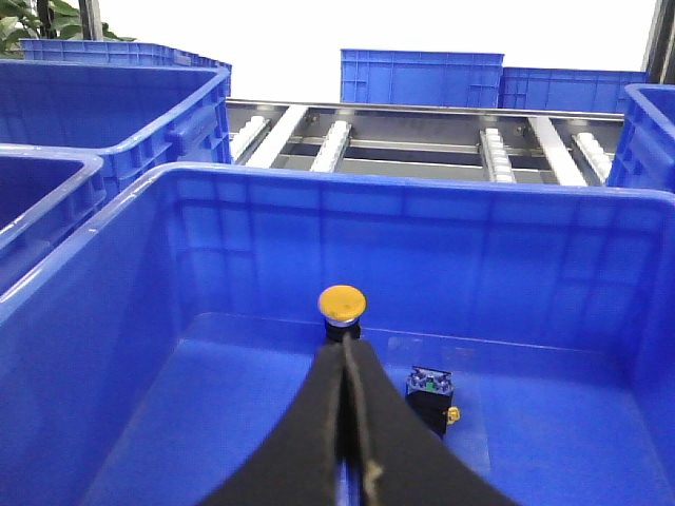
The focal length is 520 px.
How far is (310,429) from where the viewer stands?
7.9 centimetres

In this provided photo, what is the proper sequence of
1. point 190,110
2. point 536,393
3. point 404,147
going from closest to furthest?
1. point 536,393
2. point 190,110
3. point 404,147

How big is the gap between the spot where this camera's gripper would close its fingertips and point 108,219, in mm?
307

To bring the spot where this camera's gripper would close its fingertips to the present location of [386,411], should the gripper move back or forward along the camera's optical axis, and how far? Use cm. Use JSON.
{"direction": "back", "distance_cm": 3.3}

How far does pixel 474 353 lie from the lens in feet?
1.563

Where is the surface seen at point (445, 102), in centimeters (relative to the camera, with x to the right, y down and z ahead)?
(30.5, -37.8, 142.6)

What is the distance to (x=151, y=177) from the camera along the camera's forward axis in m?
0.432

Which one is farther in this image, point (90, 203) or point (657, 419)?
point (90, 203)

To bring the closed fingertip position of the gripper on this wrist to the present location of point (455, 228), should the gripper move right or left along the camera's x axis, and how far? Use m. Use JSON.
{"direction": "right", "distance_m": 0.097}

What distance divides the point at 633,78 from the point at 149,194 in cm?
169.3

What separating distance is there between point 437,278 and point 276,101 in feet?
2.540

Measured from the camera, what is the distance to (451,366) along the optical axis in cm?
46.5

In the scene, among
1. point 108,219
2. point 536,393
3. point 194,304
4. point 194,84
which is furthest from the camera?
point 194,84

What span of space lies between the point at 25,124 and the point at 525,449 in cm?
83.2

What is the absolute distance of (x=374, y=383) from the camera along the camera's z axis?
0.093 metres

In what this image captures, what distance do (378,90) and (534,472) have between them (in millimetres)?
1207

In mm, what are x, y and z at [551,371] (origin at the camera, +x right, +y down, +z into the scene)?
(190, 114, 458)

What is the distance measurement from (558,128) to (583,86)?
2.470 ft

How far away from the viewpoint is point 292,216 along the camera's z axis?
17.67 inches

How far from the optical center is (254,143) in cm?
101.9

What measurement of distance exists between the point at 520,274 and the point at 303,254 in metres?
0.189

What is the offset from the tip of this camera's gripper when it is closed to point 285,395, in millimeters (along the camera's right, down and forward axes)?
(-44, 98, 320)

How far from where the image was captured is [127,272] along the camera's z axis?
394 mm

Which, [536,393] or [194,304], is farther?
[194,304]

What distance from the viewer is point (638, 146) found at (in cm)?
58.5

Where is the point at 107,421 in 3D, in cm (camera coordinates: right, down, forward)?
(-16.5, 13.1, 38.1)

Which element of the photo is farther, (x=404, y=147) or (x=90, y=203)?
(x=404, y=147)
